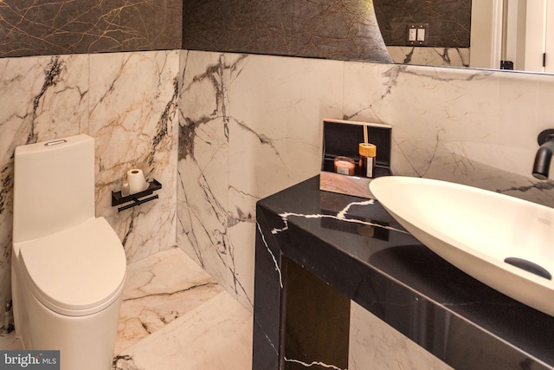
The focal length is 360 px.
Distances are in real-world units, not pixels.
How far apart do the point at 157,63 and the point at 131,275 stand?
1.28m

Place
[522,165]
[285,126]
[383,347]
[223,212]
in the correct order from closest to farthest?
1. [522,165]
2. [383,347]
3. [285,126]
4. [223,212]

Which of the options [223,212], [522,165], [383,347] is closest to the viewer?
[522,165]

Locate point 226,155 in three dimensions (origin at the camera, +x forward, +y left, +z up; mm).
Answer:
(1956, 275, 160)

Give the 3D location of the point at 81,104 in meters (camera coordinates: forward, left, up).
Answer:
(1.85, 1.00, 0.41)

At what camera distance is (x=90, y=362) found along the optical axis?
131 cm

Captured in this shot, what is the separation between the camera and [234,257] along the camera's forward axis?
201cm

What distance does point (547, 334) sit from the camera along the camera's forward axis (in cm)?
62

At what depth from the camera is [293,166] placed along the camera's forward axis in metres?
1.60

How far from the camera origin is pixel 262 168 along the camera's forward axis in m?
1.75

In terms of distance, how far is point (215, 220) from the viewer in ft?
6.90

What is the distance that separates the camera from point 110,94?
76.8 inches

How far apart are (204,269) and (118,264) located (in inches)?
34.7

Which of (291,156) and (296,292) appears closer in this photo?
(296,292)

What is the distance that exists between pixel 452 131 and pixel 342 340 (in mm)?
873

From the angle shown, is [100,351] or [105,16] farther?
[105,16]

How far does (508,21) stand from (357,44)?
1.55 feet

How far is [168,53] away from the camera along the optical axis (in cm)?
215

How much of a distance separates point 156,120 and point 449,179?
170 centimetres

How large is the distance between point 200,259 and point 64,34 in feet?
4.70

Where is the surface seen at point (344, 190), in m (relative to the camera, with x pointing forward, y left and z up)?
(1.18, -0.22, -0.02)

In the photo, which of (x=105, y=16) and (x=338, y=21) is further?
(x=105, y=16)

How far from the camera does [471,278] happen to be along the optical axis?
77 cm
